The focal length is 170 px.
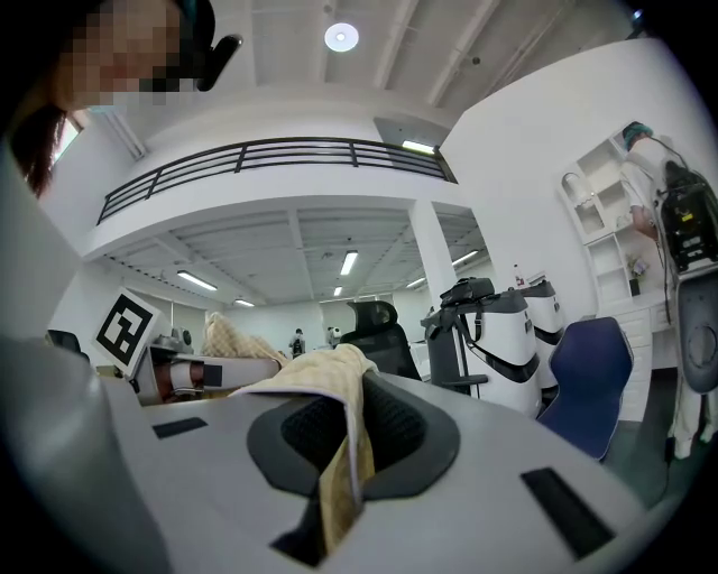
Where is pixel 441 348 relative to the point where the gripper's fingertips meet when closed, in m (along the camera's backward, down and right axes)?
(-0.927, 0.339, 0.546)

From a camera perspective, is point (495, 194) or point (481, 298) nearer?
point (481, 298)

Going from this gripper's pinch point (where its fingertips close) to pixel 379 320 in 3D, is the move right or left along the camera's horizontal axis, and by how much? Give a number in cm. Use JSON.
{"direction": "right", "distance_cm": 10.8}

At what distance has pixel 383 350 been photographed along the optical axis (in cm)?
84.6

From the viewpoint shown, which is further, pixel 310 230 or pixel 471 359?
pixel 310 230

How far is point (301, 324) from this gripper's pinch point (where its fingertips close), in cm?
577.5

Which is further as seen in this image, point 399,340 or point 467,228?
point 467,228

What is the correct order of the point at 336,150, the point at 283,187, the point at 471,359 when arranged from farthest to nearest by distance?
the point at 336,150
the point at 283,187
the point at 471,359

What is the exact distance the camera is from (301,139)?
185.7cm

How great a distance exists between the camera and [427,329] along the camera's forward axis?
116.5 cm

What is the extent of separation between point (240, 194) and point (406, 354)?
2.006m

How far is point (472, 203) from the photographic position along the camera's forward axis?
2.015 m

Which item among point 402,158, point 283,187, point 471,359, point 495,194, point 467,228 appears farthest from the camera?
point 467,228

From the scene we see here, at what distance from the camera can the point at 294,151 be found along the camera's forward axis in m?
1.825

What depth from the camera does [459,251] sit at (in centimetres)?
423.3

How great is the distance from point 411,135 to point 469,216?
112.46 inches

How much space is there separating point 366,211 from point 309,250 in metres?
1.403

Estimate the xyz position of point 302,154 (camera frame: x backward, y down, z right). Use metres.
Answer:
(-1.809, -1.768, -0.758)

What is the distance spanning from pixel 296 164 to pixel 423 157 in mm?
2173

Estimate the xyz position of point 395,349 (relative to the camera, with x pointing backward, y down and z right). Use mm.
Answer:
(-887, 328, 191)

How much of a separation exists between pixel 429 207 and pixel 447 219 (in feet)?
3.844

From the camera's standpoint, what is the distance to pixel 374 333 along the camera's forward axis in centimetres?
85.8

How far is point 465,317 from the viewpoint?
0.894m

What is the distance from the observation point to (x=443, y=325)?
1009 mm

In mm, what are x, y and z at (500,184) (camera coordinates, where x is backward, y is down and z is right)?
(-1545, -1303, 1742)

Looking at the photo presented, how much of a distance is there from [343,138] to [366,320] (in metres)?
2.697

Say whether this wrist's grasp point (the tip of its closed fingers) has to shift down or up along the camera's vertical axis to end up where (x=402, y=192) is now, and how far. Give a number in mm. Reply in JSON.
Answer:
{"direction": "up", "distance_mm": 1184}
